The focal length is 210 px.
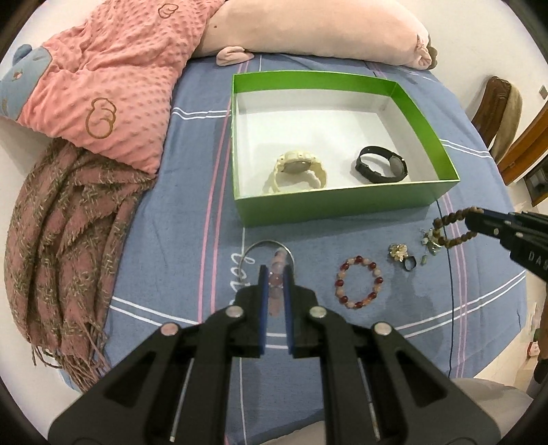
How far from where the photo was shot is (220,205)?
24.1cm

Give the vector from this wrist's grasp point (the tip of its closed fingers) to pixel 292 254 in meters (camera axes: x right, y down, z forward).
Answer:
(0.020, 0.004, 0.089)

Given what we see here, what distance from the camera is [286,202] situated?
183 mm

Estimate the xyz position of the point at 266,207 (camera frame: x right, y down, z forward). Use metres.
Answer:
(-0.006, -0.009, 0.188)

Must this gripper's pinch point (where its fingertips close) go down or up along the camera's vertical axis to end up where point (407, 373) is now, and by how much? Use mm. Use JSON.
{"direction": "down", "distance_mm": 16}

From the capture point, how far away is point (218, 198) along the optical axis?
0.802 ft

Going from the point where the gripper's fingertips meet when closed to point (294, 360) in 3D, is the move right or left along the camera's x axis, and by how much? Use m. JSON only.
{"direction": "right", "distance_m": 0.021}

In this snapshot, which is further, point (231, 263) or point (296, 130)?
point (296, 130)

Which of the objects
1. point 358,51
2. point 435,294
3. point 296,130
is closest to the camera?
point 435,294

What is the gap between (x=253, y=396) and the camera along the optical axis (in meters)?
0.160

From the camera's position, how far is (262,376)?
0.170 metres

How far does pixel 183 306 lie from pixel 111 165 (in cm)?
20.4

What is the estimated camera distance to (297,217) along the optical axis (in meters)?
0.218

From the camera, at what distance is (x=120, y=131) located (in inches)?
7.36

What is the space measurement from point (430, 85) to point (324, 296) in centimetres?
64.3

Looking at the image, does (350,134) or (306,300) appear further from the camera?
(350,134)

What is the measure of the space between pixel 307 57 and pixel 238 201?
428 millimetres

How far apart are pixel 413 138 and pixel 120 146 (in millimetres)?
407

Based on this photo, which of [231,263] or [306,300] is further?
[231,263]

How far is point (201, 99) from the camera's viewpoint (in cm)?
31.6

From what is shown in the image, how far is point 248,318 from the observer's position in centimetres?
7.6

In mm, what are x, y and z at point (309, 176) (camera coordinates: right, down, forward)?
(43, -51, 251)

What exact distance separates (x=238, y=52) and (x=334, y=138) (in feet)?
0.988

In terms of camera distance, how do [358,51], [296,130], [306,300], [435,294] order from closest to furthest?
1. [306,300]
2. [435,294]
3. [296,130]
4. [358,51]

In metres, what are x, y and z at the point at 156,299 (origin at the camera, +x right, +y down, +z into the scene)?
(-0.132, 0.091, 0.197)

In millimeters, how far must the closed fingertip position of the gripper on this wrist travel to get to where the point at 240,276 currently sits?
90

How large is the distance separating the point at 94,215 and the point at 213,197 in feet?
0.500
